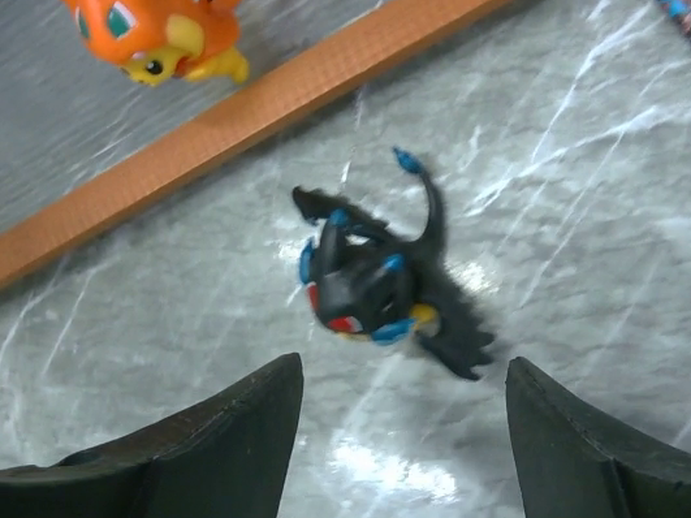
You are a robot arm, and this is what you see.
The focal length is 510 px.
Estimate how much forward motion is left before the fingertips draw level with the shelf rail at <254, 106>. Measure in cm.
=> The fingertips would come level with the shelf rail at <254, 106> after a forward move of 11.5 centimetres.
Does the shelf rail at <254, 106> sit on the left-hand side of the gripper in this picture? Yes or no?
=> Yes
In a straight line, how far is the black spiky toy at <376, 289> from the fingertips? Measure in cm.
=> Right now, the black spiky toy at <376, 289> is 2.5 centimetres from the gripper tips.
